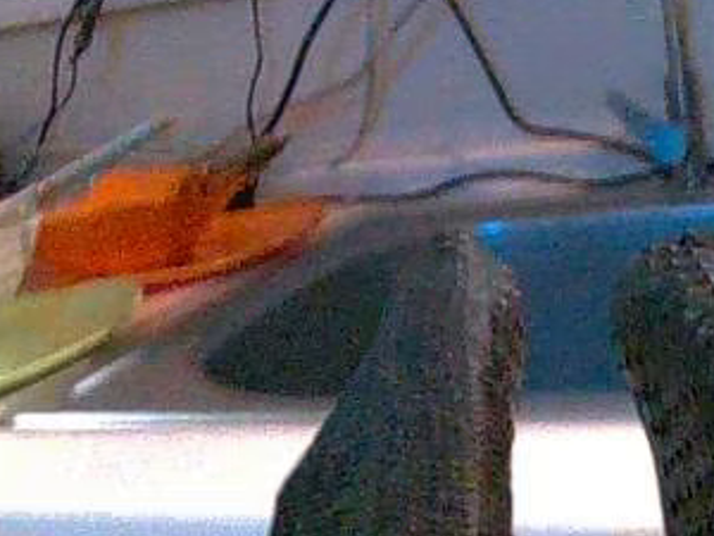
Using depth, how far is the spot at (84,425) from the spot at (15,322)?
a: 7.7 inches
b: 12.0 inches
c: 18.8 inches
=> a: 7.7 inches
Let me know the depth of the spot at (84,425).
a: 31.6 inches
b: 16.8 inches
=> b: 16.8 inches
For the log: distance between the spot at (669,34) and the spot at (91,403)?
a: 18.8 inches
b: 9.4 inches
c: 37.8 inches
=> a: 18.8 inches
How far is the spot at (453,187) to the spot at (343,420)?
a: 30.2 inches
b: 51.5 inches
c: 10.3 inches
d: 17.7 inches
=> a: 30.2 inches
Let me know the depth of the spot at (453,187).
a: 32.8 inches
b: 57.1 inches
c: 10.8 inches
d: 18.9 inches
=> a: 32.8 inches
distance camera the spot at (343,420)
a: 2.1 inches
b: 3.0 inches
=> b: 3.0 inches
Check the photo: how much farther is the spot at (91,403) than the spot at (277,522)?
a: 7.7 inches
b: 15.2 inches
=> b: 15.2 inches
